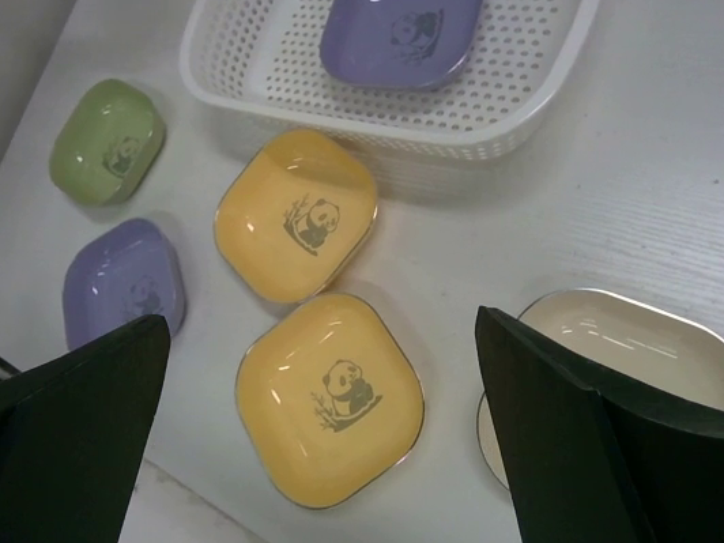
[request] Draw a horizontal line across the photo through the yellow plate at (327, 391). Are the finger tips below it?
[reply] No.
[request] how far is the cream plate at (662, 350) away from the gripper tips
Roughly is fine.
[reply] My estimate: 300 millimeters.
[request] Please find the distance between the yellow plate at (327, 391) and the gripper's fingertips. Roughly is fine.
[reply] The yellow plate at (327, 391) is 307 millimeters away.
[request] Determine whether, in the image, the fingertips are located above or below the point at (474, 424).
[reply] The fingertips appear above the point at (474, 424) in the image.
